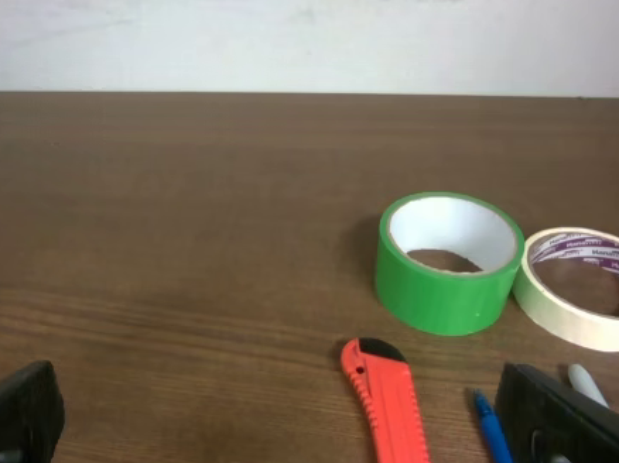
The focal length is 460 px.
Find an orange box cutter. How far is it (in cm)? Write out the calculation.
Pixel: (376, 367)
Opposite edges: (367, 414), (415, 397)
Apparent span = √((415 - 367)² + (414 - 397)²) = 51 px
Actual span ≈ 2.7 cm
Distance from the camera = focal length · actual span / apparent span = 460 · 2.7 / 51 = 24.4 cm
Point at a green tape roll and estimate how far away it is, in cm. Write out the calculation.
Pixel: (448, 302)
Opposite edges: (379, 246), (513, 280)
Apparent span = √((513 - 379)² + (280 - 246)²) = 138 px
Actual span ≈ 8.0 cm
Distance from the camera = focal length · actual span / apparent span = 460 · 8.0 / 138 = 26.7 cm
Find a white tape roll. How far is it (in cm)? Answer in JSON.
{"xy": [602, 332], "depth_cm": 26.8}
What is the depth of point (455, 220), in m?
0.33
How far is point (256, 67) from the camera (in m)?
0.60
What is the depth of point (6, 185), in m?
0.47
